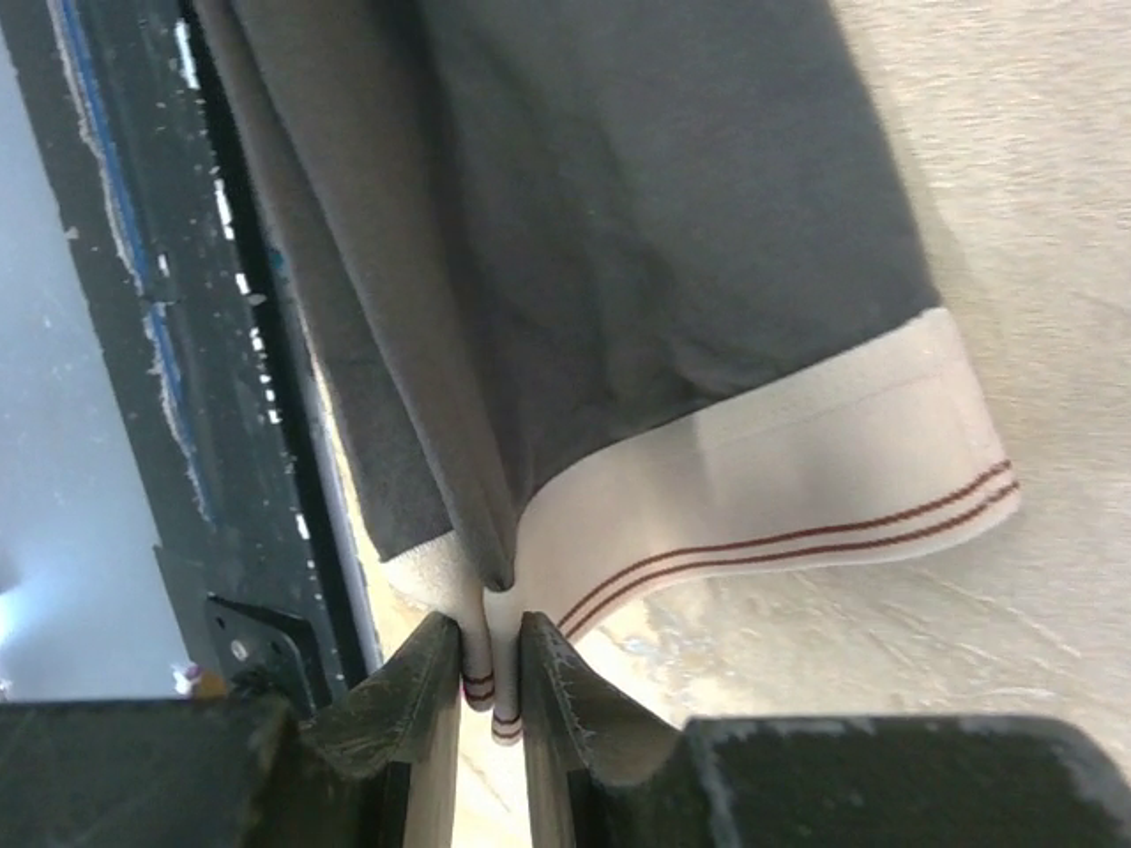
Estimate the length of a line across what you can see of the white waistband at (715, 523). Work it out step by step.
True span ≈ 9.3 cm
Endpoints: (489, 620), (989, 408)
Span in pixels = √((989 - 489)² + (620 - 408)²) = 543 px
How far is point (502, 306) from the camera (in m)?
0.163
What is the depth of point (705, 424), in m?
0.157
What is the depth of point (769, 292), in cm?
13.9
